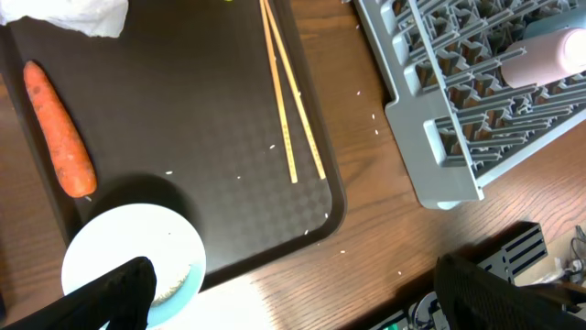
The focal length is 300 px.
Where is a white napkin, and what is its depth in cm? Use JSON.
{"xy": [94, 17], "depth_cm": 29.7}
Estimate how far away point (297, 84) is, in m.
0.38
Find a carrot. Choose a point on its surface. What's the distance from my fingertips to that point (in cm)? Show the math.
Where the fingertips would meet: pixel (292, 270), depth ≈ 9.5 cm
Carrot: pixel (70, 159), depth ≈ 27.5 cm
Ahead = object depth - fingertip depth = 27.5 - 9.5 = 18.0 cm
Right of the fingertips ≈ -20.9 cm
Down from the fingertips ≈ -4.0 cm
Straight-line distance = sqrt(ahead^2 + right^2 + down^2) = sqrt(18.0^2 + (-20.9)^2 + (-4.0)^2) = 27.9 cm
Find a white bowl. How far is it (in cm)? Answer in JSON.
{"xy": [141, 229], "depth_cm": 30.5}
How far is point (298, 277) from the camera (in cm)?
37.7
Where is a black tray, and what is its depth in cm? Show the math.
Pixel: (163, 88)
Edges: (41, 175), (315, 95)
Span in the image = sqrt((315 - 41)^2 + (175 - 95)^2) = 285 px
Physical span ≈ 30.8 cm
Distance from the camera = focal length * physical span / span in the image = 300 * 30.8 / 285 = 32.4 cm
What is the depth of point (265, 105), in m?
0.36
